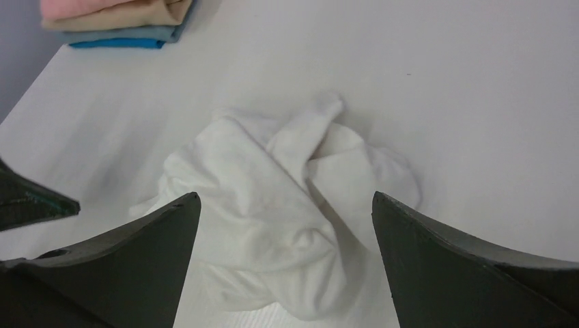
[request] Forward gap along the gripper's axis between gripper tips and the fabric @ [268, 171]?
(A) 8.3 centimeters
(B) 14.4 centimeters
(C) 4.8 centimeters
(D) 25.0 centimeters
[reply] (A) 8.3 centimeters
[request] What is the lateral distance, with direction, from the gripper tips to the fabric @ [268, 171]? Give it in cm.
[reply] Left by 1.6 centimeters
